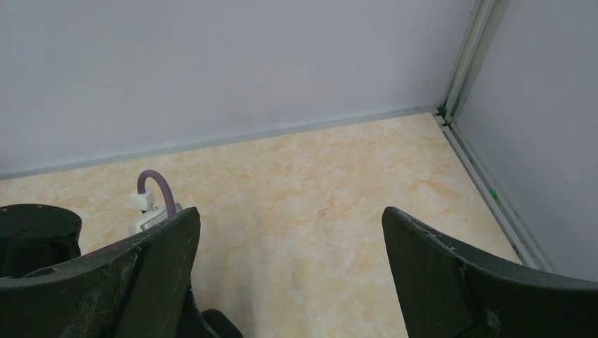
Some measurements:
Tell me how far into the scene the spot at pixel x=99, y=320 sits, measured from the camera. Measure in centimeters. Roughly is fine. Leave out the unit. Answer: 7
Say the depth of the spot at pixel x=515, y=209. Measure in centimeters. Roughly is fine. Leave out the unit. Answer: 48
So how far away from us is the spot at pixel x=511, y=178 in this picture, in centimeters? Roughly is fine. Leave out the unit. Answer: 48
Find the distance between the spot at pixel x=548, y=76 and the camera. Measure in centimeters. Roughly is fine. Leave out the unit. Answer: 38
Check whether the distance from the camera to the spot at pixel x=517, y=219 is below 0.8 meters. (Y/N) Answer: Y.
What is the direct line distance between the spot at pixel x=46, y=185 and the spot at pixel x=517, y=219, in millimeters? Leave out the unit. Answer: 797
